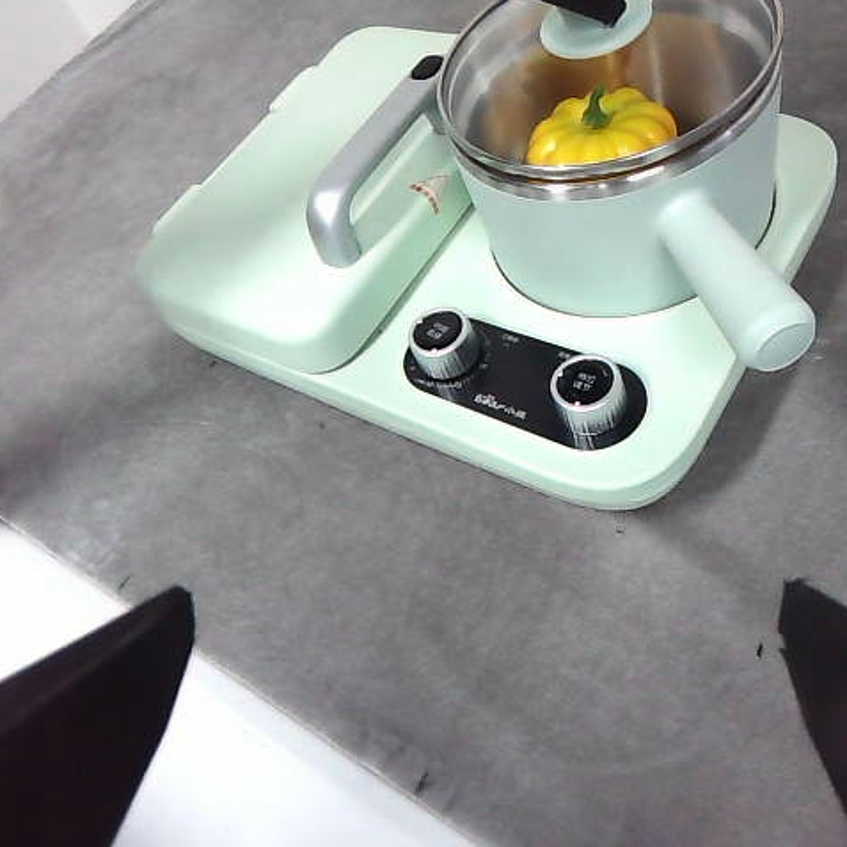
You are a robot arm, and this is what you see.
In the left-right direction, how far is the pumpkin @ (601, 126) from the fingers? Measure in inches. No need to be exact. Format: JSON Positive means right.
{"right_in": 2}
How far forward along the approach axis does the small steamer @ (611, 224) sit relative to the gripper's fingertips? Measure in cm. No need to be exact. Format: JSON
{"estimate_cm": 26}
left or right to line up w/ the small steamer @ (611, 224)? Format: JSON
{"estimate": "right"}
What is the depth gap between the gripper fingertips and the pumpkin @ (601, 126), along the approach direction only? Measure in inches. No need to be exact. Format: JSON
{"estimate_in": 13}
